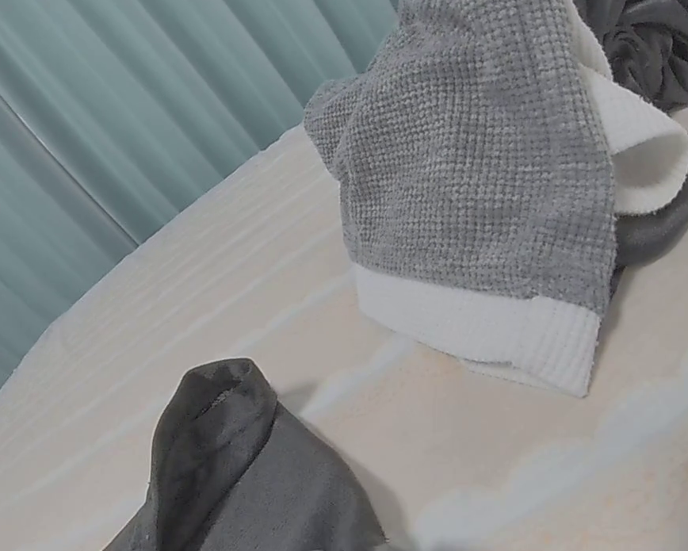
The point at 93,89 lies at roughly 1.204m from the camera.
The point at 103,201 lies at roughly 1.397m from the camera.
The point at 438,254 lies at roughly 0.146m from the camera.
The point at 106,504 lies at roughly 0.191m from the camera.
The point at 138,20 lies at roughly 1.125m from the camera.
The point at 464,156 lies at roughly 0.136m from the camera.
